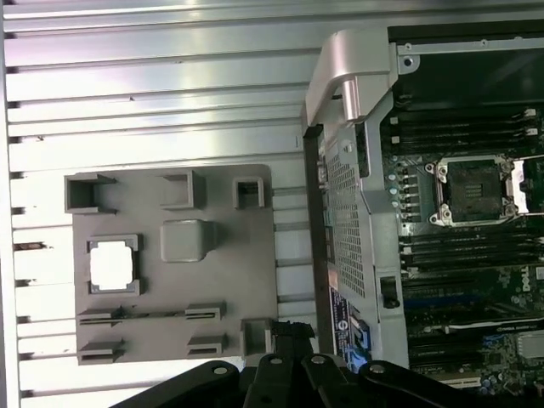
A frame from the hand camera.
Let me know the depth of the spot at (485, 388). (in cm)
35.4 cm
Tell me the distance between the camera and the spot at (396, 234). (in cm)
20.8 cm
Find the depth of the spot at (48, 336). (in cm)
36.7 cm
